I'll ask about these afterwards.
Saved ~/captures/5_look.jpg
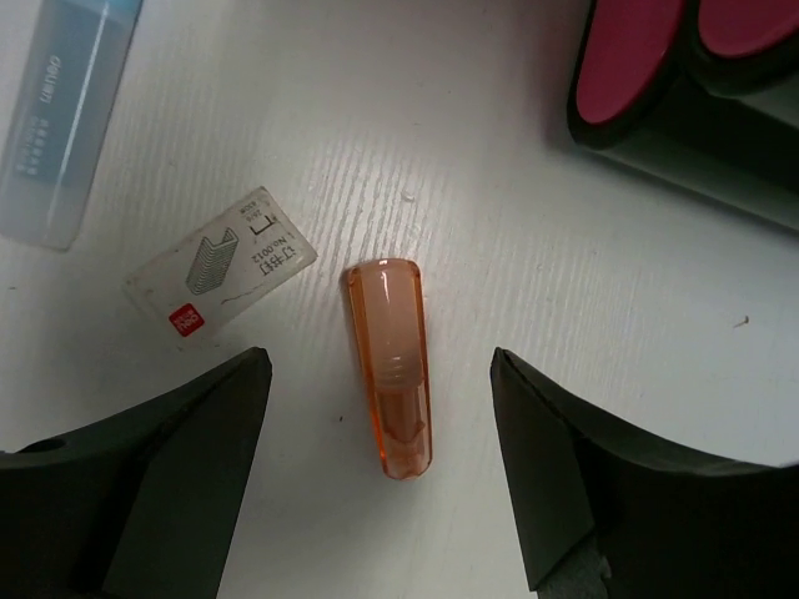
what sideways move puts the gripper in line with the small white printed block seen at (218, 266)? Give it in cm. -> 5.3 to the left
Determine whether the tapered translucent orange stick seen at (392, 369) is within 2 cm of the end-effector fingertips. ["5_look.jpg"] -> No
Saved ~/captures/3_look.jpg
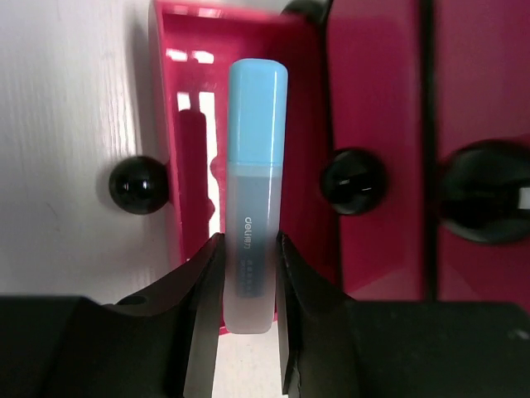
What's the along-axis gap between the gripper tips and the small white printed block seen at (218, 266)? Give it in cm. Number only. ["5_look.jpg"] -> 2.9
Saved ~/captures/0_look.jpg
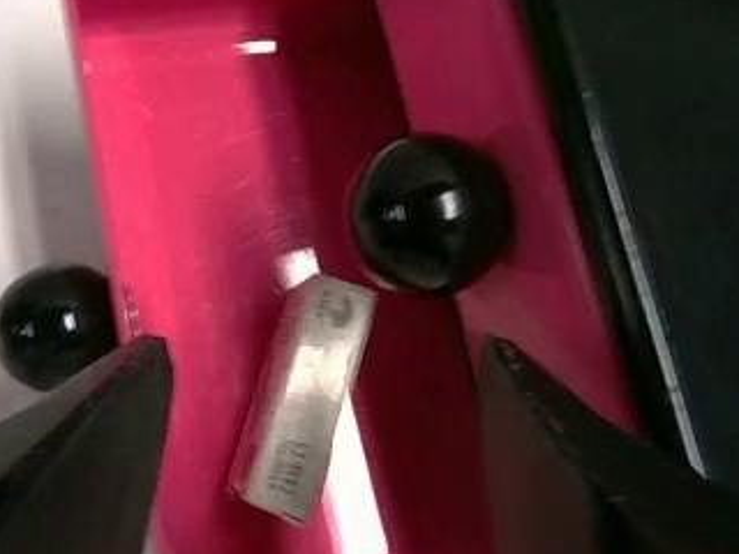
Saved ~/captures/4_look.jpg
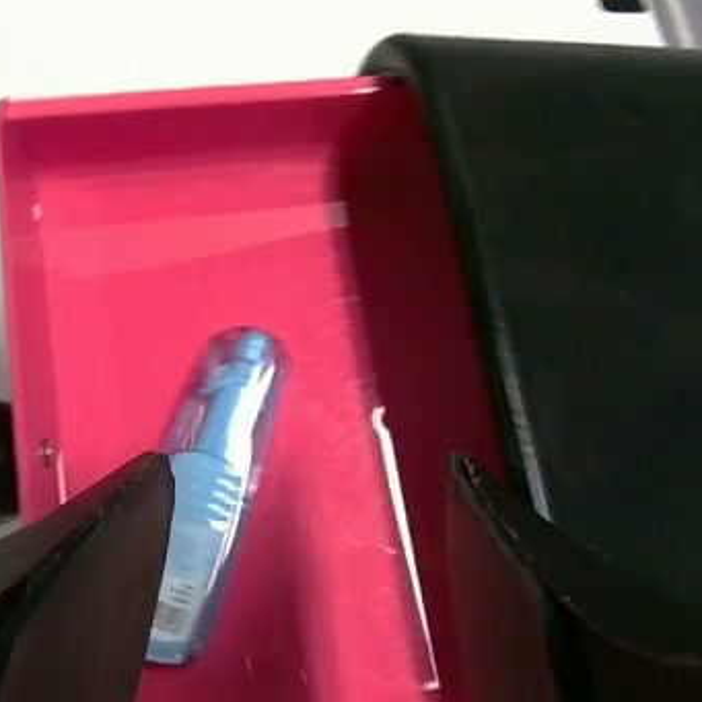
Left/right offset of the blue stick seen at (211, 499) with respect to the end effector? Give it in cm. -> 2.5 to the left
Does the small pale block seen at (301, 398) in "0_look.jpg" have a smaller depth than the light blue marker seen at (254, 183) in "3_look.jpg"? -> No
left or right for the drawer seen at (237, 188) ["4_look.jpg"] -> left
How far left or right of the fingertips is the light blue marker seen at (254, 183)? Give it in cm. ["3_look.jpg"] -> 0.2 to the right
